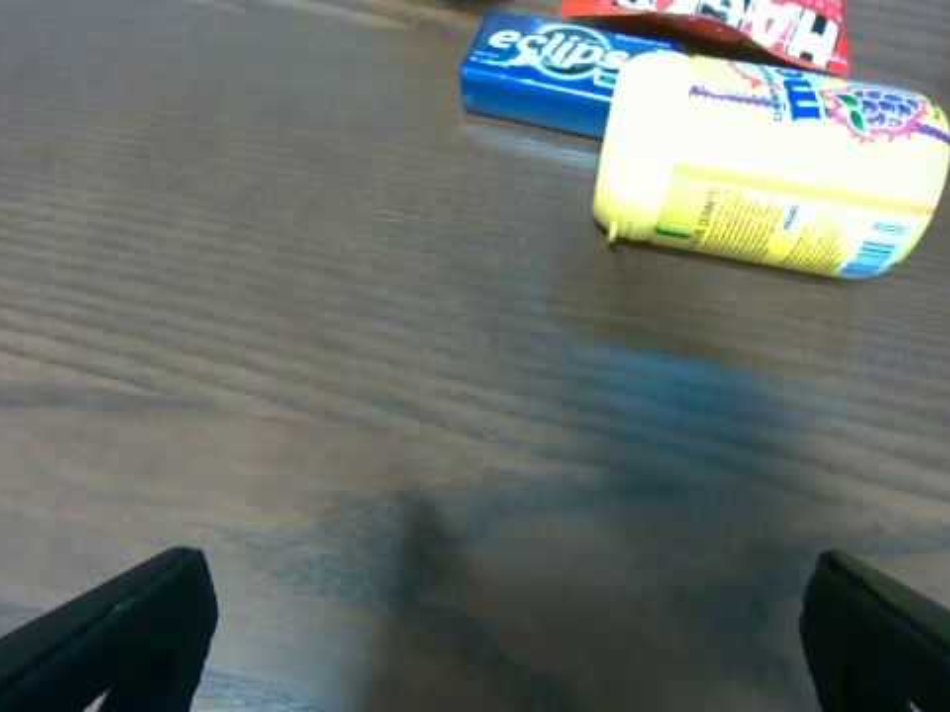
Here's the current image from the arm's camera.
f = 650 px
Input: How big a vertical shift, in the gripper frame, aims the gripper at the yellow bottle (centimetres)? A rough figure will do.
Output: 4 up
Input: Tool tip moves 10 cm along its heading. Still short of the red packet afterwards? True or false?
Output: true
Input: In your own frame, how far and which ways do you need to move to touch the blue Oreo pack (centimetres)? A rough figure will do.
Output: 1 right, then 6 up, then 18 forward
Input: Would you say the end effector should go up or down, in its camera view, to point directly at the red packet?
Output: up
